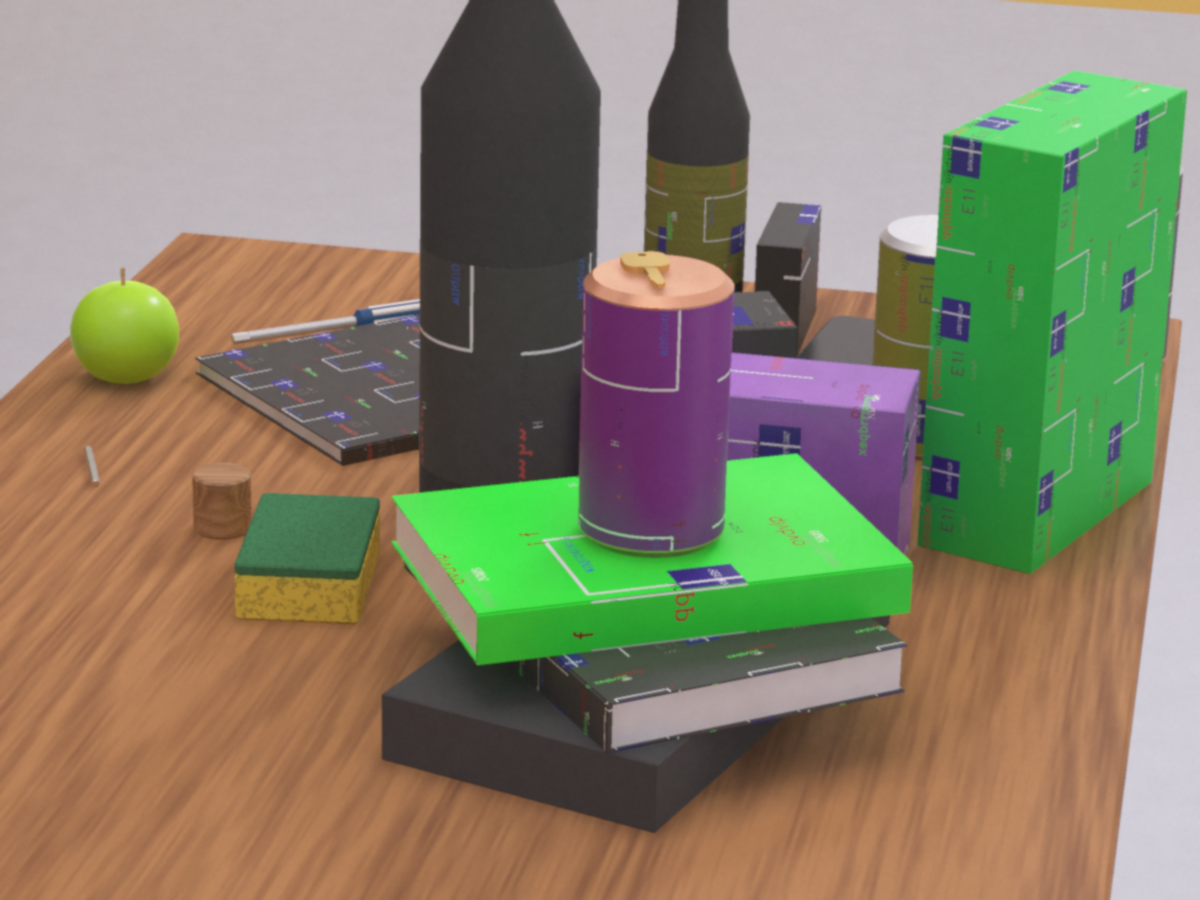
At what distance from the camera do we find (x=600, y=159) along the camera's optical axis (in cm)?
521.3

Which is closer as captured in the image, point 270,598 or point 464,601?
point 464,601

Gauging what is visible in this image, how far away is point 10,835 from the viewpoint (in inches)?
54.05

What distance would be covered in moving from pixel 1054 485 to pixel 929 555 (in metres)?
0.07

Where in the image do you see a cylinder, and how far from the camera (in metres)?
[221, 500], 1.662 metres

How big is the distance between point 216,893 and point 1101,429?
0.58m

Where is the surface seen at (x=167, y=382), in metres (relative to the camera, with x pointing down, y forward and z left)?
(-0.039, 1.882, 0.247)

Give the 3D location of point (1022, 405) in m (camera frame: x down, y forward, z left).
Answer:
(-0.022, 1.626, -0.208)

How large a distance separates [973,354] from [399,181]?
137.72 inches

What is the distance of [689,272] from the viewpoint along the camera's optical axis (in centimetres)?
144.7

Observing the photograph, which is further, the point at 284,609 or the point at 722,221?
the point at 722,221

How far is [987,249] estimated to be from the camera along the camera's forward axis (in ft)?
5.28

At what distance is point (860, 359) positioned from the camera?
192.1 centimetres

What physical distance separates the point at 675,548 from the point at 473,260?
21.7 centimetres

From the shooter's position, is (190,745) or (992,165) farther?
(992,165)

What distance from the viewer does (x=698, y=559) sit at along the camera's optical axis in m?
1.46

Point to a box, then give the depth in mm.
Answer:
[1048, 316], 1603 mm

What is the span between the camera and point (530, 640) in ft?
4.63

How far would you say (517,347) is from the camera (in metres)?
1.61
